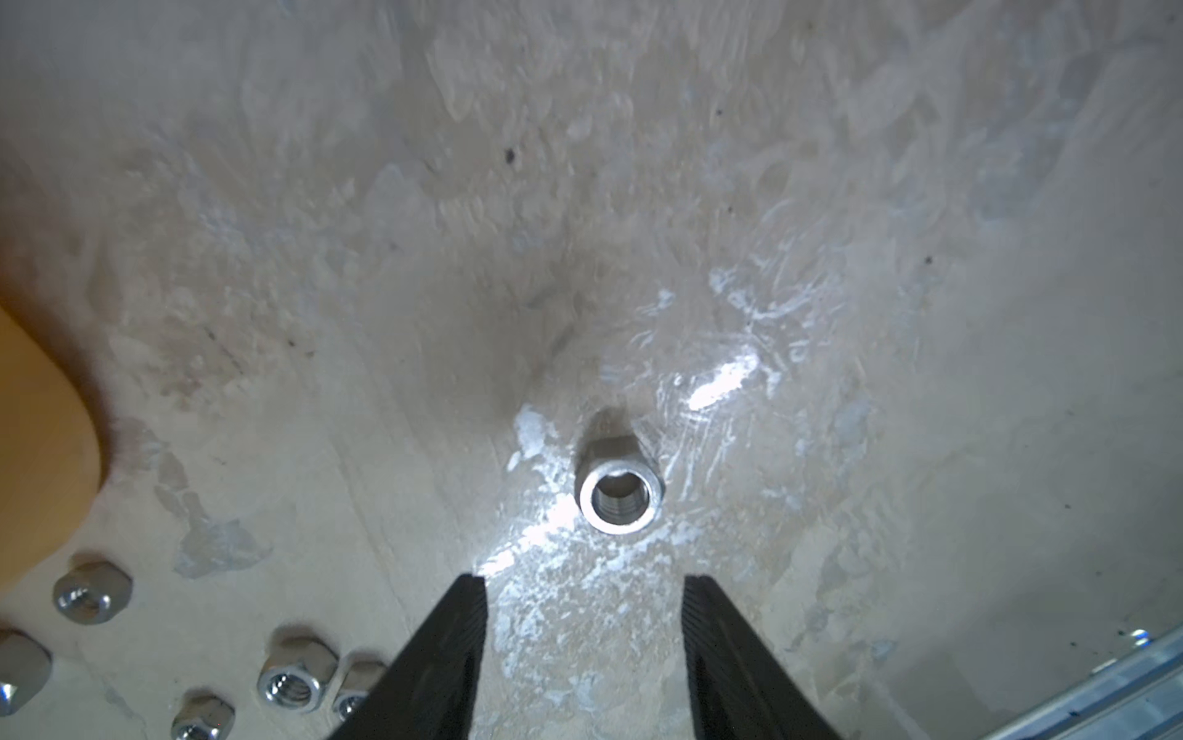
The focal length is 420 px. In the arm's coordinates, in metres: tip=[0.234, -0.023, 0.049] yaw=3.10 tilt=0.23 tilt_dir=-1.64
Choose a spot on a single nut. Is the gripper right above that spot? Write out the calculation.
Single nut: at (617, 497)
Going straight down, the gripper lands at: (586, 526)
Error right in the picture ≈ 0.010 m
Error up in the picture ≈ 0.003 m
Picture right, in the arm's axes = (cos(yaw), sin(yaw)) = (cos(3.10), sin(3.10)) = (-0.999, 0.042)
Picture up, in the arm's axes = (-sin(yaw), cos(yaw)) = (-0.042, -0.999)
Move = error right · picture right + error up · picture up = 0.010 · (-0.999, 0.042) + 0.003 · (-0.042, -0.999) = (-0.010, -0.003) m
Target = tip + move = (0.234, -0.023) + (-0.010, -0.003) = (0.224, -0.026) m
Length of the move = √((-0.010)² + (-0.003)²) = 0.010 m
Lined up (within 0.02 m)? 0.010 < 0.02, so yes
